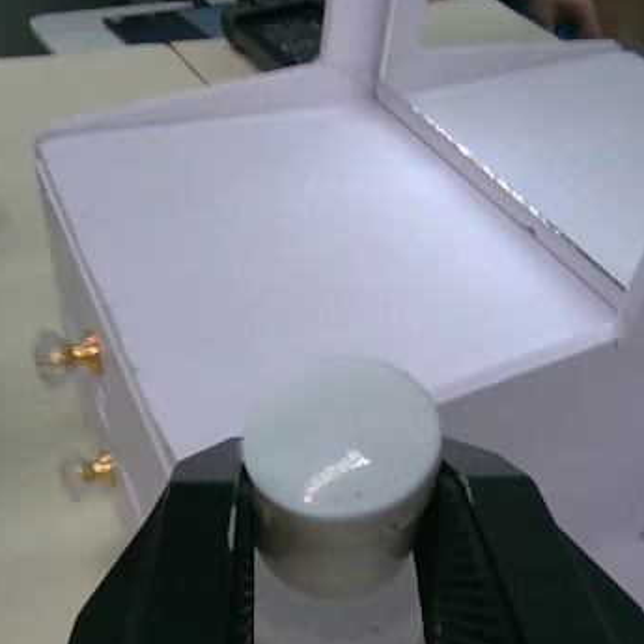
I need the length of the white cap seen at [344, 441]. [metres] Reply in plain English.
Roughly 0.030 m.
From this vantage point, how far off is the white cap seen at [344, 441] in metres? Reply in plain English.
About 0.084 m.
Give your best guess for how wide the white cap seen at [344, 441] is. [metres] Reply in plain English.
That'd be about 0.021 m.
